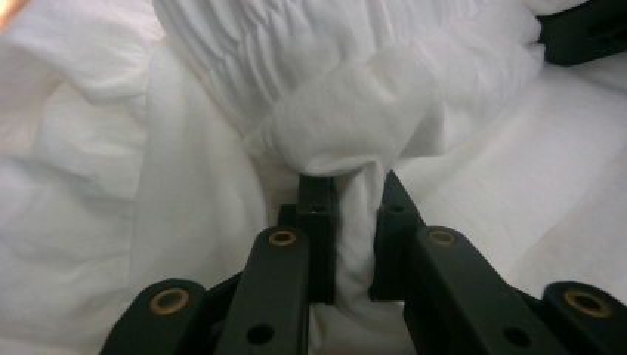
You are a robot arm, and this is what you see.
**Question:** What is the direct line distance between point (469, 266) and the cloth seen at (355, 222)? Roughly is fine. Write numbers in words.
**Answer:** three centimetres

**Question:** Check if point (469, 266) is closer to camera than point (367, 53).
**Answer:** yep

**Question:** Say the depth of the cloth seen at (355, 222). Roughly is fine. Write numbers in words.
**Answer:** eight centimetres

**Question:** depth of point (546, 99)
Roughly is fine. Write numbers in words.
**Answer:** fifteen centimetres

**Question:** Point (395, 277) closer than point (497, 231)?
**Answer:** yep

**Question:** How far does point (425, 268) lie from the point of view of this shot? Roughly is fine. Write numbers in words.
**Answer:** six centimetres

